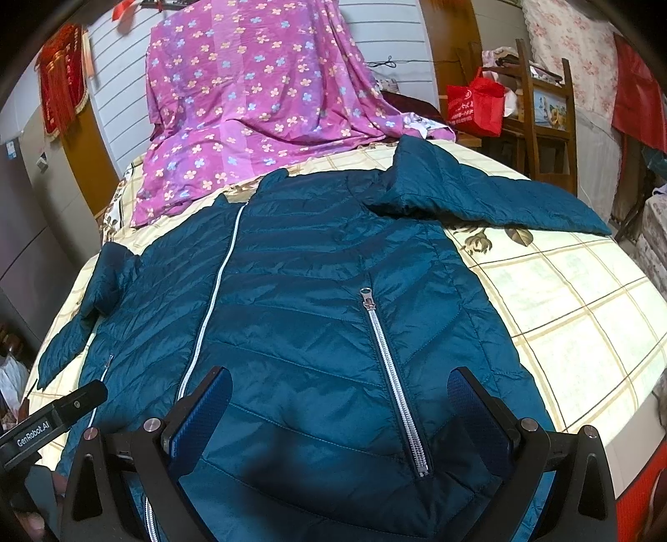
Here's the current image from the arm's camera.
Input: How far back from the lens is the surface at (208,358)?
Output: 8.1 inches
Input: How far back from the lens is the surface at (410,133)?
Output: 31.6 inches
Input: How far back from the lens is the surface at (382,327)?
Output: 8.0 inches
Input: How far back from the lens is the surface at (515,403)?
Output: 5.2 inches
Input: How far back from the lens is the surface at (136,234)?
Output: 26.9 inches
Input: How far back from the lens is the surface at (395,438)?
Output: 5.5 inches
